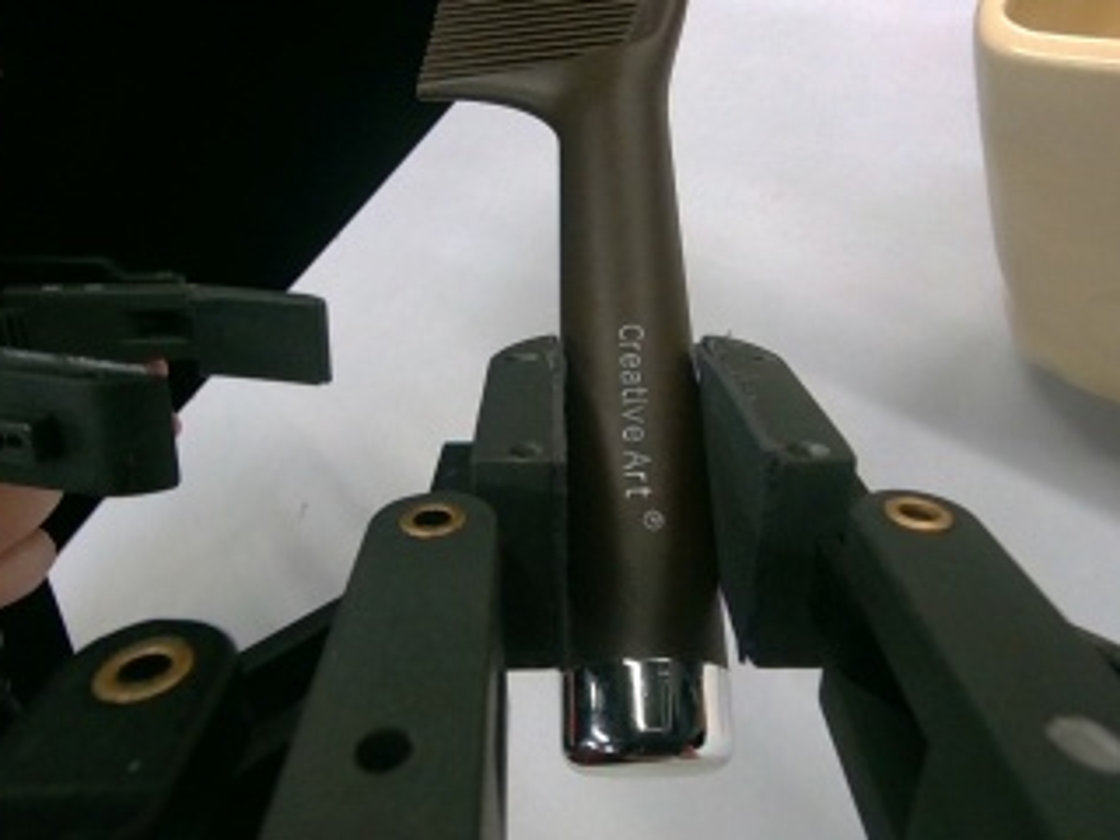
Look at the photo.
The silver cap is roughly 1.0 cm across.
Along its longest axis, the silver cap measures 1.7 cm.
